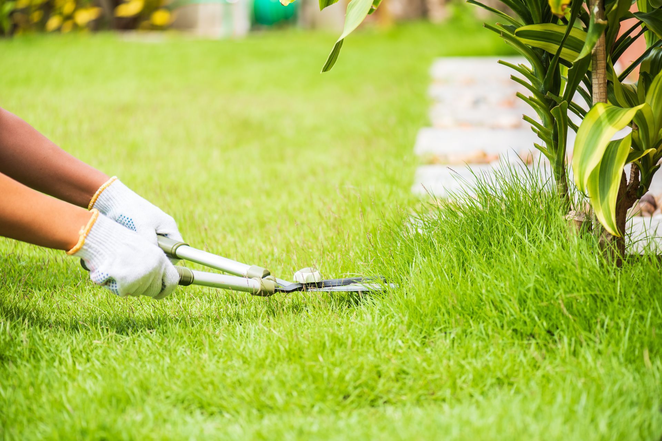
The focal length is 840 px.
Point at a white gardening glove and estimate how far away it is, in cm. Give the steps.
Location: (124, 260)
Opposite edges: (81, 234), (173, 290)
Apparent size = √((173 - 81)² + (290 - 234)²) = 108 px
Actual size ≈ 17.0 cm
Distance from the camera = focal length · actual size / apparent size = 840 · 17.0 / 108 = 132.2 cm
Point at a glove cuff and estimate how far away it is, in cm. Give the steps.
Location: (97, 240)
Opposite edges: (84, 260), (110, 219)
Apparent size = √((110 - 84)² + (260 - 219)²) = 49 px
Actual size ≈ 7.6 cm
Distance from the camera = focal length · actual size / apparent size = 840 · 7.6 / 49 = 130.3 cm
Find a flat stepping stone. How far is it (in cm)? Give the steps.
Location: (473, 141)
Opposite edges: (416, 141), (537, 139)
Apparent size = √((537 - 416)² + (141 - 139)²) = 121 px
Actual size ≈ 38.3 cm
Distance from the camera = focal length · actual size / apparent size = 840 · 38.3 / 121 = 265.9 cm
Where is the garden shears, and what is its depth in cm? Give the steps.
Location: (257, 275)
Opposite edges: (160, 247), (392, 287)
Apparent size = √((392 - 160)² + (287 - 247)²) = 235 px
Actual size ≈ 41.6 cm
Distance from the camera = focal length · actual size / apparent size = 840 · 41.6 / 235 = 148.7 cm
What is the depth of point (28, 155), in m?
1.500
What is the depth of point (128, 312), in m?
1.487
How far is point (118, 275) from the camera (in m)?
1.316
